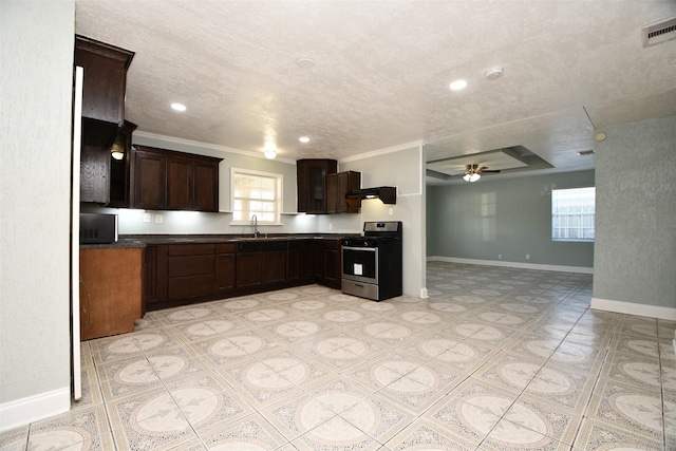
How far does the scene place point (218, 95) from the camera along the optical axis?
306cm

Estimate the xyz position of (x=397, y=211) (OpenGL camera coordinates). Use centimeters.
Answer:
(102, 23, -502)

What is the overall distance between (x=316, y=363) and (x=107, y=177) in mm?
3072

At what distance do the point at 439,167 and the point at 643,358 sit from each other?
207 inches

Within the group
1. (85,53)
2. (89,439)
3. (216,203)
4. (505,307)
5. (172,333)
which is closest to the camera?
(89,439)

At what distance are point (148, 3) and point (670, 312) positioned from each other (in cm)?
602

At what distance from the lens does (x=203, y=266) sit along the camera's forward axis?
4188 millimetres

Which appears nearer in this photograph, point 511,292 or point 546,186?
point 511,292

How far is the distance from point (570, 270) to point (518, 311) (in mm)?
4727

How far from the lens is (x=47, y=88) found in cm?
167

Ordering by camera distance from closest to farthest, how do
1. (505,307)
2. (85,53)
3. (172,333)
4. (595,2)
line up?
(595,2)
(85,53)
(172,333)
(505,307)

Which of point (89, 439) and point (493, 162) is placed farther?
point (493, 162)

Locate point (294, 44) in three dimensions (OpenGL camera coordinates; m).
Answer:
(-0.33, 1.34, -2.19)

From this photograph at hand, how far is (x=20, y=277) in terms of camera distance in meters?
1.61

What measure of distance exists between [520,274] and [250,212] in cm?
625

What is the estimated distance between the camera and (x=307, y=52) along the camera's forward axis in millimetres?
2279

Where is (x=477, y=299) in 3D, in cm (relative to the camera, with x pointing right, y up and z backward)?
(215, -113, -451)

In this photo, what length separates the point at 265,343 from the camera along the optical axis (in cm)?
273

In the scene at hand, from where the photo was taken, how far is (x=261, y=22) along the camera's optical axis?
6.40ft

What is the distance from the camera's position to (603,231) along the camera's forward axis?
4.06 m

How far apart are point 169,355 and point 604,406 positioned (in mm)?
3135

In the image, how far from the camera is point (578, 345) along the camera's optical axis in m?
2.74
